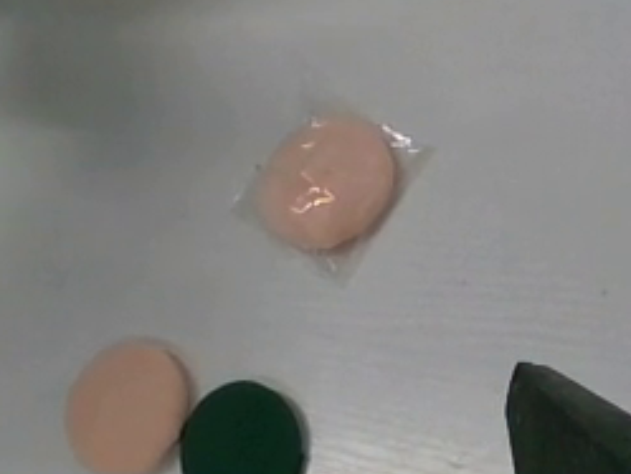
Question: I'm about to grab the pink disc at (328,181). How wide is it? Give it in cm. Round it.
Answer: 6

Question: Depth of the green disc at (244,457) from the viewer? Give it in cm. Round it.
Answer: 39

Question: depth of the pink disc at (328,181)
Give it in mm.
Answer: 408

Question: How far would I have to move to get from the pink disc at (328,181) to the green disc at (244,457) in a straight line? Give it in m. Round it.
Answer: 0.12

